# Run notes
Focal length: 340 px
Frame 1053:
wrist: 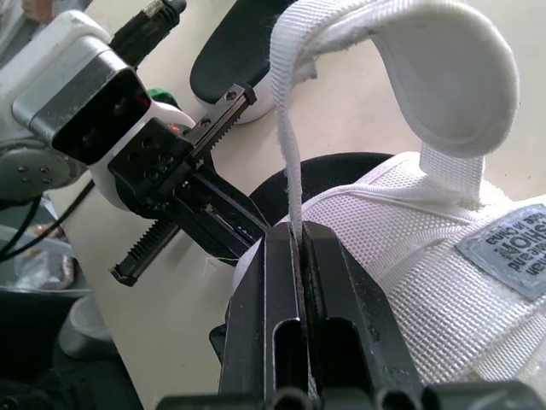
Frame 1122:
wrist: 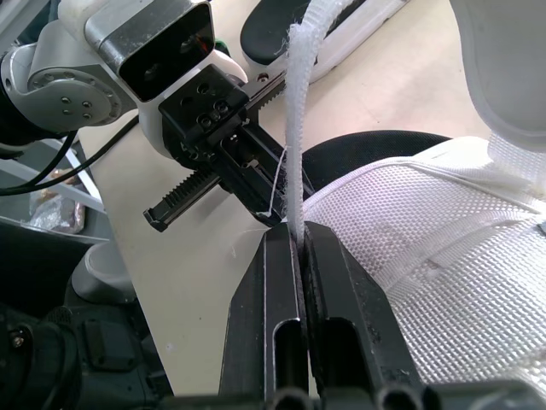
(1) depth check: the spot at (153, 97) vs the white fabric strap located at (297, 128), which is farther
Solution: The spot at (153, 97)
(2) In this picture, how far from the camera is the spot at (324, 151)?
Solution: 16.8 centimetres
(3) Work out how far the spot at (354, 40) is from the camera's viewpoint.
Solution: 21.3 centimetres
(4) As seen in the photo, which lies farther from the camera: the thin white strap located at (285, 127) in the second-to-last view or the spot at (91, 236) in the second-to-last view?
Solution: The spot at (91, 236) in the second-to-last view
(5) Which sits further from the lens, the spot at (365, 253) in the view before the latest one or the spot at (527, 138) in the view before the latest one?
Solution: The spot at (527, 138) in the view before the latest one
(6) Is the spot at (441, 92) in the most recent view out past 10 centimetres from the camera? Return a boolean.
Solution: True
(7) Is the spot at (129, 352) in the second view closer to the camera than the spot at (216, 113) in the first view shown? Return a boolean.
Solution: False
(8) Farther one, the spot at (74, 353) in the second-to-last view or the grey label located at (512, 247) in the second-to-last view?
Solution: The spot at (74, 353) in the second-to-last view
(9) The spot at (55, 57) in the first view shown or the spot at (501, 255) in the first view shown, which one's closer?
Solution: The spot at (501, 255) in the first view shown
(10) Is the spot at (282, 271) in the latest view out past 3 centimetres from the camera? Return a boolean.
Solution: True
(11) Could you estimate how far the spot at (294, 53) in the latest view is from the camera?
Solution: 6.8 centimetres
